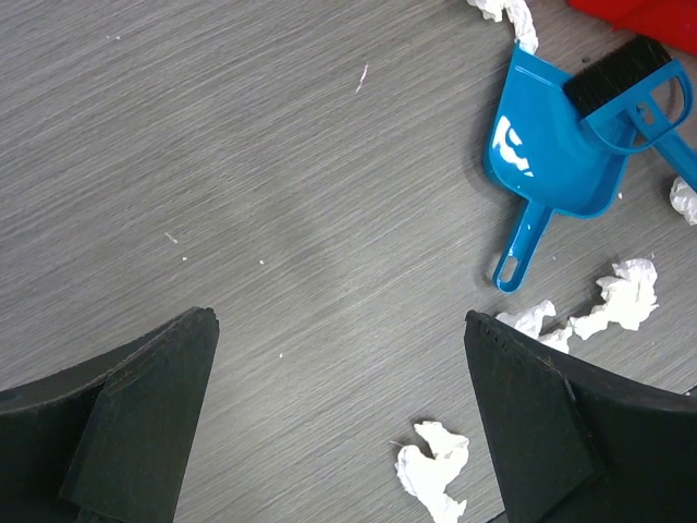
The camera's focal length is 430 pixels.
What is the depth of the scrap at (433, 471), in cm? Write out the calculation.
Actual size ≈ 5.1 cm
Endpoints: (396, 470), (459, 472)
Size in the image = √((459 - 396)² + (472 - 470)²) = 63 px
Depth = focal length × actual size / size in the image = 430 × 5.1 / 63 = 34.8 cm
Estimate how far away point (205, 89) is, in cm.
30.8
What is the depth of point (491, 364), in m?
0.121
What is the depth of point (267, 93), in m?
0.314
